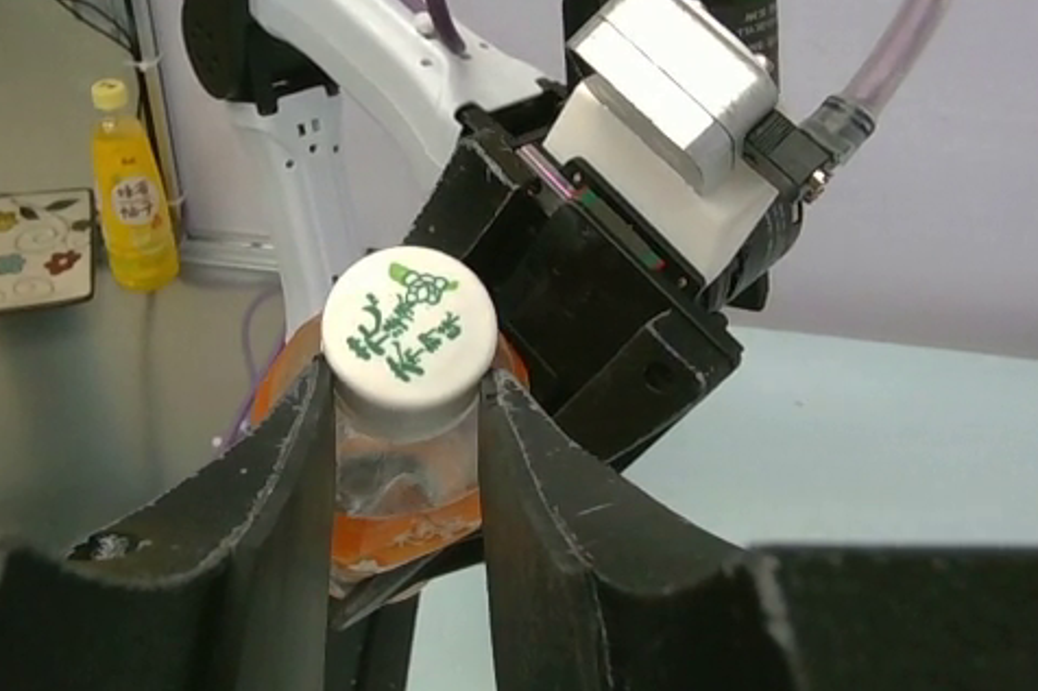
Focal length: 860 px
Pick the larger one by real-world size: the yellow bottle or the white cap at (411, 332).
the yellow bottle
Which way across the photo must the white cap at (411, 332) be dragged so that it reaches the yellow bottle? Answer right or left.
left
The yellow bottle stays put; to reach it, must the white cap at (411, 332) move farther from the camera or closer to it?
farther
